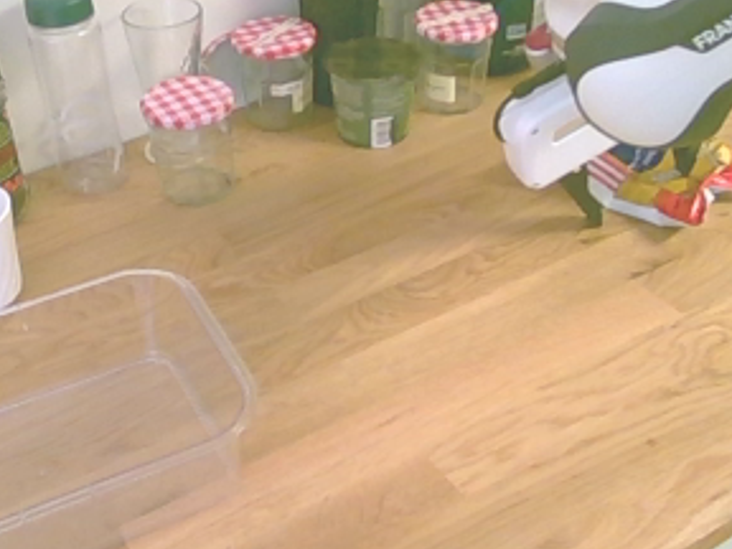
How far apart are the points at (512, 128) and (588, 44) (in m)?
0.179
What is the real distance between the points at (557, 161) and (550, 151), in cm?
1.5
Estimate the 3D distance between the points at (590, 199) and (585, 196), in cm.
0.7
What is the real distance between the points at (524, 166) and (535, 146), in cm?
1.9
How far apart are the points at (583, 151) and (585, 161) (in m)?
0.014
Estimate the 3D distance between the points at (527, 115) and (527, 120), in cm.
0.4
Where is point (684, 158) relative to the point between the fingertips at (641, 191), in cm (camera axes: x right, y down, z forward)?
2.8, -2.6, -2.0
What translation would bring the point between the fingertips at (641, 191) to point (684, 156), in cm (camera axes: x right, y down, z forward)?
2.7, -2.8, -2.3
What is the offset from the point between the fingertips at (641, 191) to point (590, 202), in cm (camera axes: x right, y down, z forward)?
-5.4, 1.0, -3.4
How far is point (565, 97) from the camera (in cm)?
72.1
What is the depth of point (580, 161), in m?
0.767
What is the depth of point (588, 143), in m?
0.757
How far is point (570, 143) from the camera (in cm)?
75.0
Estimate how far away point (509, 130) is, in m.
0.739
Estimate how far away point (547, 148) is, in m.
0.745
